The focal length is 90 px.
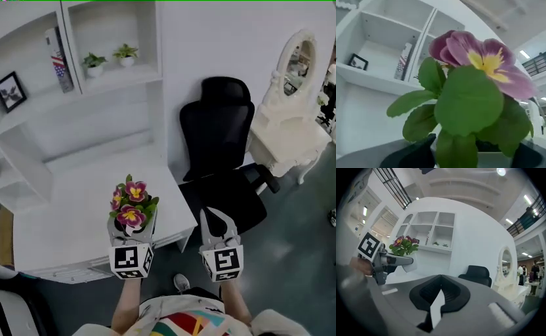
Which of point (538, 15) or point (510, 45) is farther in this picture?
point (510, 45)

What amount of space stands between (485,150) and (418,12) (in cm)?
87.6

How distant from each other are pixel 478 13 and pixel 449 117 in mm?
4573

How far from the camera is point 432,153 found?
0.305 feet

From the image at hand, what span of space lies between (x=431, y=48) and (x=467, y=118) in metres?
0.079

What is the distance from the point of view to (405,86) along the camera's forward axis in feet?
1.407

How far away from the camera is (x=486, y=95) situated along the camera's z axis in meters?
0.061

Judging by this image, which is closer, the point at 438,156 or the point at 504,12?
the point at 438,156

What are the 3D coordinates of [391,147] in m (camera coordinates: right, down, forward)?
(-0.047, 0.054, 0.075)

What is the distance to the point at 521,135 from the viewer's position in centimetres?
5.3

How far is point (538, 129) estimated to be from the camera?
0.888 m

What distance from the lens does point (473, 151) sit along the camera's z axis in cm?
5.9

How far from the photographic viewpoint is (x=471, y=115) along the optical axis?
61 mm

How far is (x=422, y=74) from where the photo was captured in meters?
0.103

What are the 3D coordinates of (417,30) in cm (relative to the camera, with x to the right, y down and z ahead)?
(-14.0, -29.5, 50.8)

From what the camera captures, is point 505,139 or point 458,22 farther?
point 458,22

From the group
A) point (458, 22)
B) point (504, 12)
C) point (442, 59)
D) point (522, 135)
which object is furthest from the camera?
point (504, 12)

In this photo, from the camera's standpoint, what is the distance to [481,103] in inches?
2.39

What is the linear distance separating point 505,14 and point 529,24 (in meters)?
1.088

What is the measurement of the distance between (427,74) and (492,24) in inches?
184.01

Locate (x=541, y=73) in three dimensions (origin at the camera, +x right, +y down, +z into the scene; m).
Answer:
(3.029, -0.387, 1.872)

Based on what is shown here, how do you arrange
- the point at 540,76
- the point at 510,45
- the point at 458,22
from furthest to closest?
the point at 510,45 > the point at 540,76 > the point at 458,22

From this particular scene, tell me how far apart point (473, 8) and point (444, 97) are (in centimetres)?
446.3
